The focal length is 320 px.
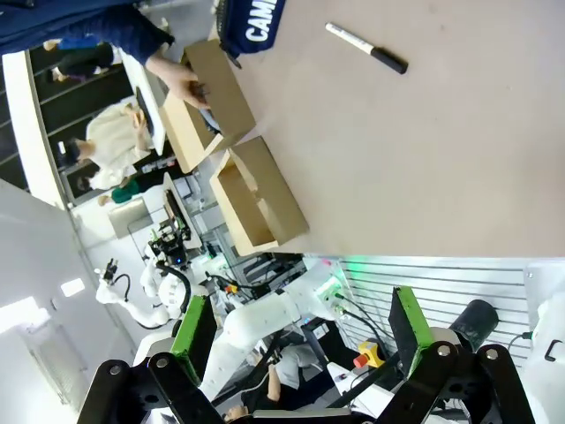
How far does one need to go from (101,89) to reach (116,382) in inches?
213.74

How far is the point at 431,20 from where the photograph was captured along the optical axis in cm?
26.2

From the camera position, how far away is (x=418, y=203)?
407mm

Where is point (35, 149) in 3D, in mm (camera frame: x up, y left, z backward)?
(1018, 3657, -3689)

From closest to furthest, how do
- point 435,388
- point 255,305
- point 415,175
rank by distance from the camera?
point 435,388, point 415,175, point 255,305

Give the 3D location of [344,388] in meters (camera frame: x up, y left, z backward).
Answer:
(-0.635, -0.233, -1.072)

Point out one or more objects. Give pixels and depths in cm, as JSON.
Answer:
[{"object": "pen", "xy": [366, 46], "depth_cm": 34.6}, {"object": "case", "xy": [252, 21], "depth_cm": 46.0}]

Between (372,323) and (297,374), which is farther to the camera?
(297,374)

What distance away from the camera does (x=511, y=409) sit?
0.202 feet

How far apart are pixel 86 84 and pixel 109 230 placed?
7.799ft

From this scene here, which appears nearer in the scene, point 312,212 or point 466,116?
point 466,116

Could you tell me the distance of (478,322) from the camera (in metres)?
0.502

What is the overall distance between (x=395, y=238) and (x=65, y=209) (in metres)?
4.660

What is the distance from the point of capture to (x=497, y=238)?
31.3cm

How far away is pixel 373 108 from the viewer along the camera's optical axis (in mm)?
398

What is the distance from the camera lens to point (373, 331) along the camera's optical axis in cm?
92.4

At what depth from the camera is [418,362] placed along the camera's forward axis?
0.092 m

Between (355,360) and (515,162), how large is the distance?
2.817ft
